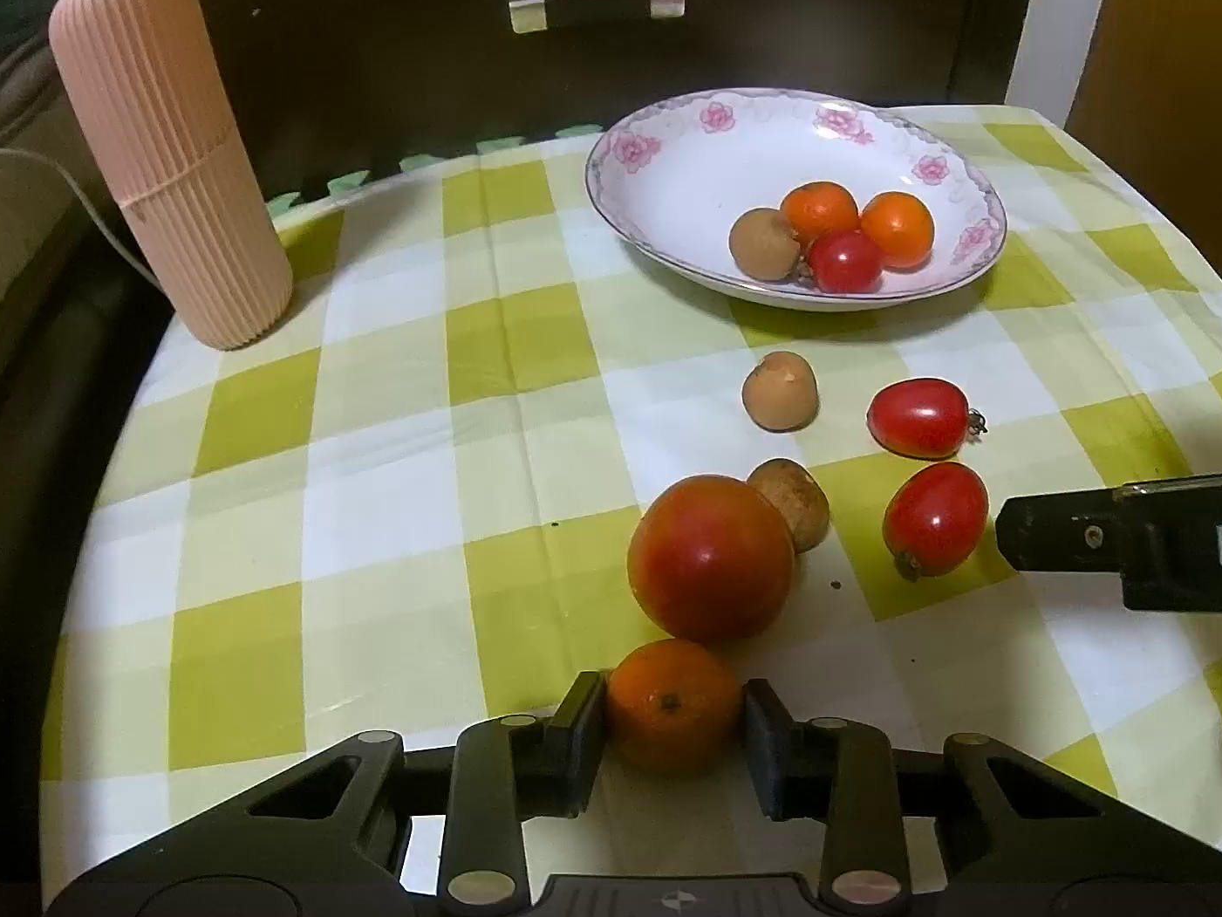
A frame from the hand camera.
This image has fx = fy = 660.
1. If someone at the camera is told to take the rightmost of the two, which do they pick, the pink ribbed cylinder located at (x=216, y=248) or the metal drawer handle?
The metal drawer handle.
2. Sweeping the pink ribbed cylinder located at (x=216, y=248) closer to the large red-orange fruit located at (x=711, y=558): fingers go on which side of the pink ribbed cylinder located at (x=216, y=248), right or left, in the camera view?
Left.
3. Making a collage where they overlap and the real depth order is kept, which of the large red-orange fruit located at (x=711, y=558) or the metal drawer handle goes behind?
The metal drawer handle.
4. In a coordinate system for this image where y increases upward, would the pink ribbed cylinder located at (x=216, y=248) get a lower y value than the metal drawer handle?
Yes.
5. With one ping from a sonar on the camera, would it pick up the echo off the metal drawer handle after the one off the small orange located at (x=672, y=696)?
Yes.
